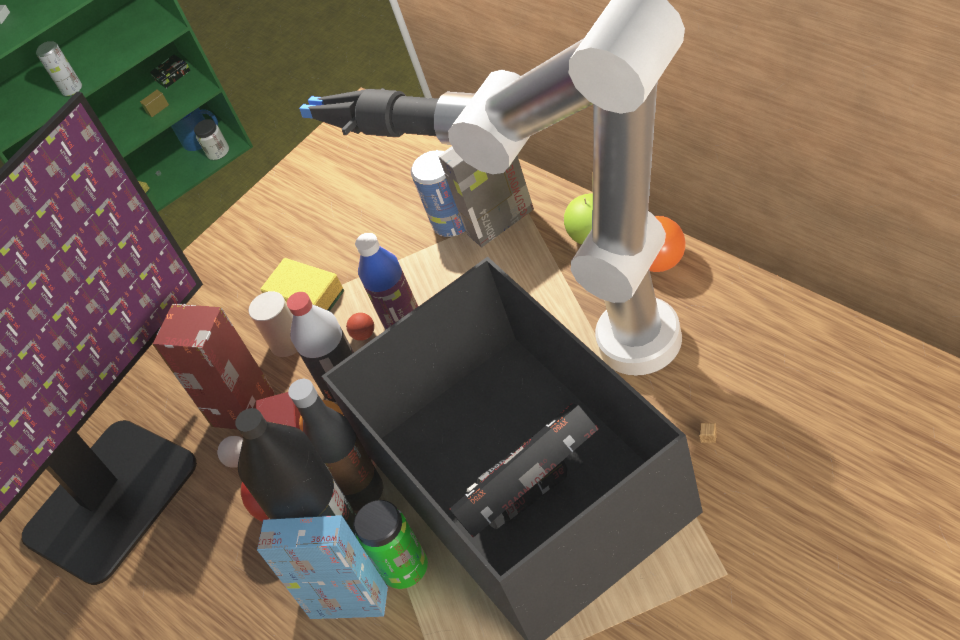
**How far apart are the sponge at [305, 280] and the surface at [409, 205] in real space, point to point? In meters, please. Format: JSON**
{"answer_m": 0.21}

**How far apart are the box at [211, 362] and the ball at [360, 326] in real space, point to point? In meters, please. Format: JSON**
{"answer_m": 0.24}

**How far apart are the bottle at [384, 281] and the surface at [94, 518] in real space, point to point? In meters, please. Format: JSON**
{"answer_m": 0.51}

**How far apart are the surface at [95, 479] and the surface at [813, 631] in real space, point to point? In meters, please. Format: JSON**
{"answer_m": 0.95}

